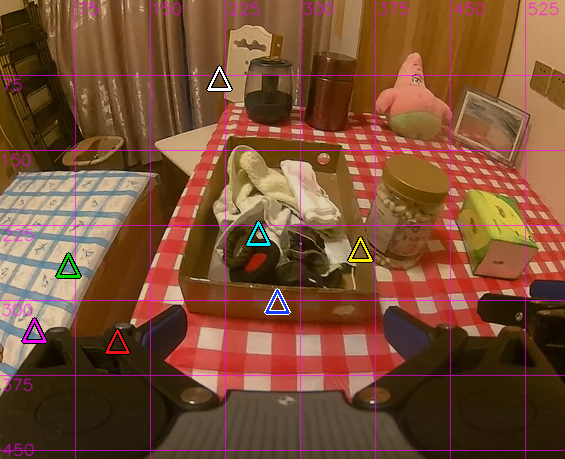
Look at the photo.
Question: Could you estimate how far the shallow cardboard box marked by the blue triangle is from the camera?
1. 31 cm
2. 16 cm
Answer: 1.

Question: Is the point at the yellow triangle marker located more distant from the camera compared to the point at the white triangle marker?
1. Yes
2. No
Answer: 2.

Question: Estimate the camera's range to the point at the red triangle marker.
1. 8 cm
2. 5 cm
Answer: 1.

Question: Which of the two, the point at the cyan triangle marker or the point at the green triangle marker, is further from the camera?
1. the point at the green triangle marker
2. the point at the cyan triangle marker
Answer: 1.

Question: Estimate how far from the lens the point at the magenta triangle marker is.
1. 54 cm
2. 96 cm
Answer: 1.

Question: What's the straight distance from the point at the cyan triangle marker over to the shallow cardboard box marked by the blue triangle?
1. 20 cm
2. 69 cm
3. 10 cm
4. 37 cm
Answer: 3.

